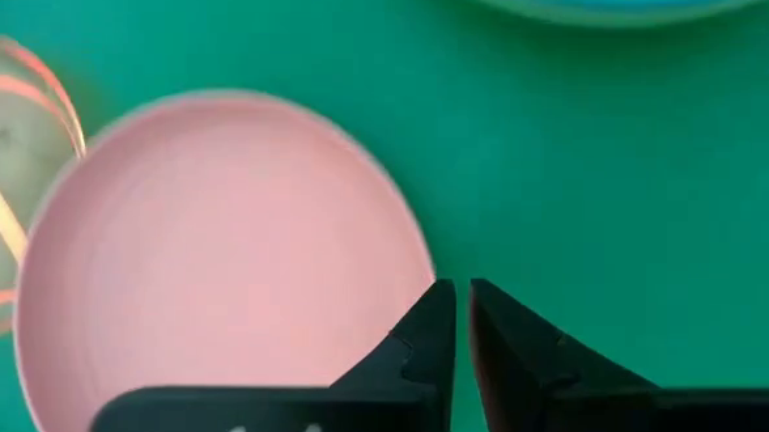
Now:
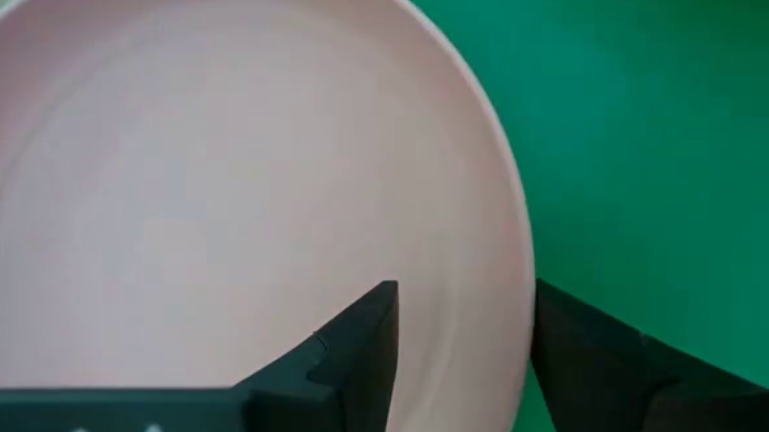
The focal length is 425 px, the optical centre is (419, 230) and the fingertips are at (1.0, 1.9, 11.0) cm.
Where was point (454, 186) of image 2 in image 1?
[388, 231]
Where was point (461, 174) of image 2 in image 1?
[391, 224]
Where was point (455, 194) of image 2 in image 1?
[390, 236]
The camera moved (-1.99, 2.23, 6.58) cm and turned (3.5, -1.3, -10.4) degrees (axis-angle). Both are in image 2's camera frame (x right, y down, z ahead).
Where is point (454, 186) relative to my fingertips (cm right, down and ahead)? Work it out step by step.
Match in image 1: (388, 231)
Lens distortion: small
With the camera's turn undone = (388, 231) rotated by (-3.5, 1.3, 10.4) degrees = (396, 252)
Disparity in y = 252 - 186 = 66 px
Pixels from centre = 252 - 230 = 22 px
Depth = (focal length · move down - pixels from centre · move ahead) / disparity = (425 · 2.23 - 22 · 6.58) / 66 = (947.75 - 144.76) / 66 = 802.99 / 66 = 12.2 cm
Right of the camera = (x - centre x) · depth / focal length = (454 - 419) · 12.2 / 425 = 1.0 cm
Down from the camera = (y - centre y) · depth / focal length = (186 - 230) · 12.2 / 425 = -1.3 cm
From the fingertips = (right, down, depth) - fingertips = (1.0, -1.3, 12.2) - (1.0, 1.9, 11.0) = (0.0, -3.2, 1.2) cm
Between the fingers? no
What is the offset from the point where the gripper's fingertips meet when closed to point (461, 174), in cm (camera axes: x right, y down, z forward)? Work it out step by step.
Match in image 1: (391, 224)
Lens distortion: small
With the camera's turn undone = (391, 224) rotated by (-3.5, 1.3, 10.4) degrees = (400, 246)
Disparity in y = 246 - 174 = 72 px
Pixels from centre = 246 - 230 = 16 px
Depth = (focal length · move down - pixels from centre · move ahead) / disparity = (425 · 2.23 - 16 · 6.58) / 72 = (947.75 - 105.28) / 72 = 842.47 / 72 = 11.7 cm
Right of the camera = (x - centre x) · depth / focal length = (461 - 419) · 11.7 / 425 = 1.2 cm
Down from the camera = (y - centre y) · depth / focal length = (174 - 230) · 11.7 / 425 = -1.5 cm
From the fingertips = (right, down, depth) - fingertips = (1.2, -1.5, 11.7) - (1.0, 1.9, 11.0) = (0.2, -3.4, 0.7) cm
Between the fingers? no
